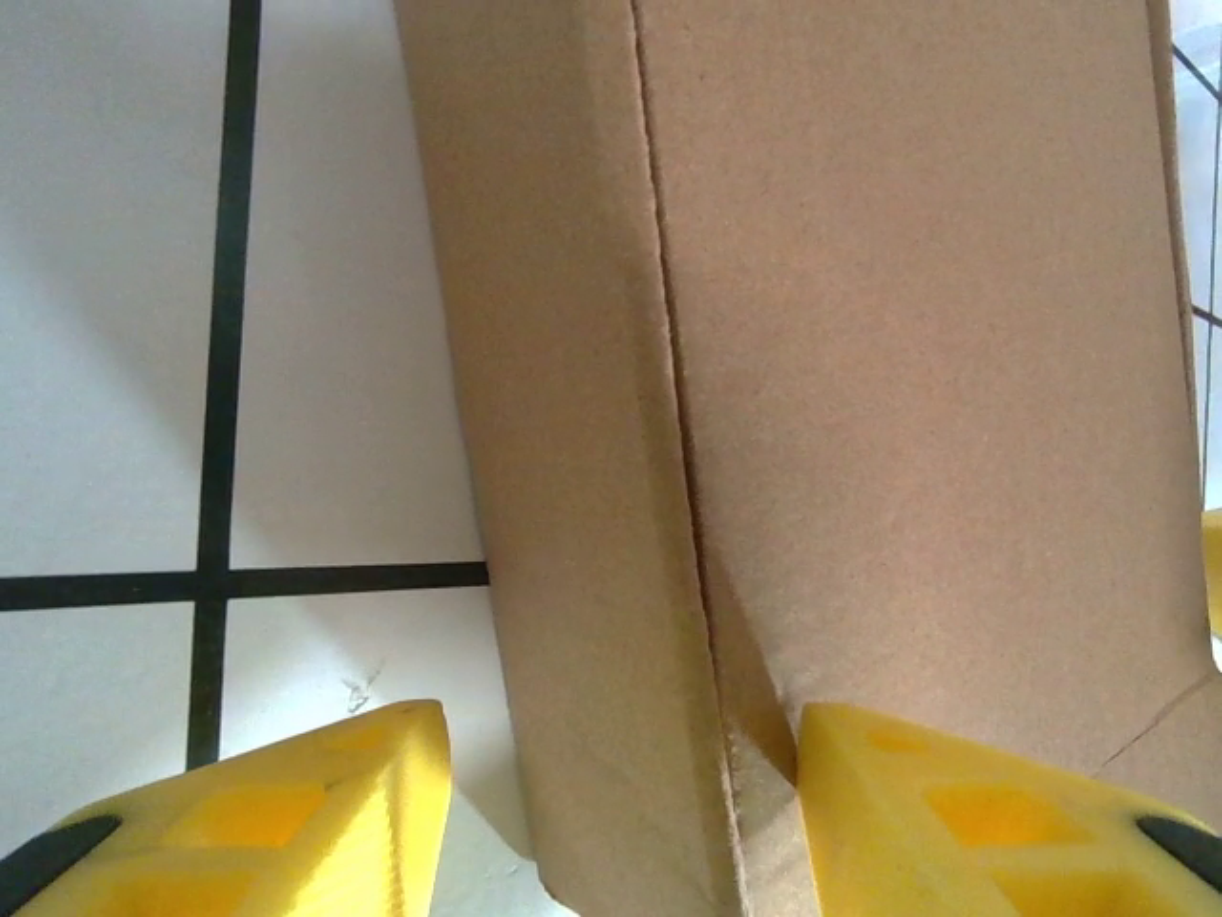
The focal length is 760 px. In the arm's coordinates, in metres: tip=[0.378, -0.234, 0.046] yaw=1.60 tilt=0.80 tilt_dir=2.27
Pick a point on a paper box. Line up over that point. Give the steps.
Paper box: pixel (917, 344)
Going straight down, the gripper lands at: (618, 737)
Offset right in the image ≈ 0.044 m
Offset up in the image ≈ 0.051 m
Image right, in the arm's axes = (cos(yaw), sin(yaw)) = (cos(1.60), sin(1.60)) = (-0.029, 1.000)
Image up, in the arm's axes = (-sin(yaw), cos(yaw)) = (-1.000, -0.029)
Move = offset right × image right + offset up × image up = 0.044 × (-0.029, 1.000) + 0.051 × (-1.000, -0.029) = (-0.052, 0.043) m
Goal = tip + move = (0.378, -0.234) + (-0.052, 0.043) = (0.326, -0.191) m
Length of the move = √((-0.052)² + 0.043²) = 0.067 m
Lined up to begin with (within 0.02 m)? 0.067 ≥ 0.02, so no
